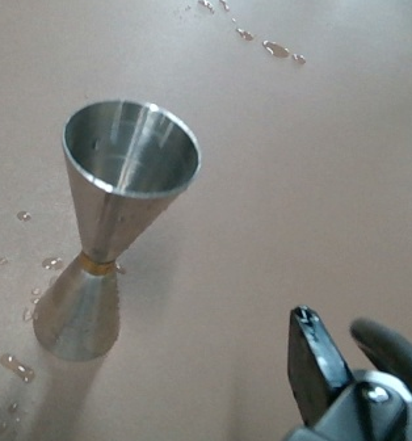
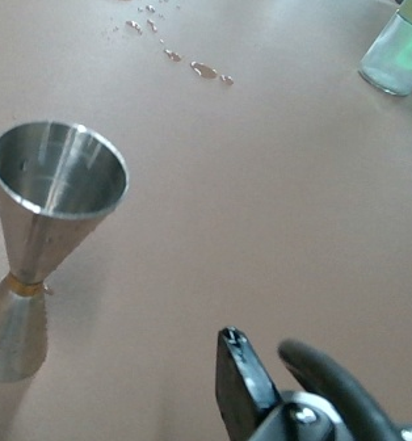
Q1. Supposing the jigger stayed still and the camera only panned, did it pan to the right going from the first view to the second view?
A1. yes

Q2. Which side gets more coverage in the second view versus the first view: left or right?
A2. right

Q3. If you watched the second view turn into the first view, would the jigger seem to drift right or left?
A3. right

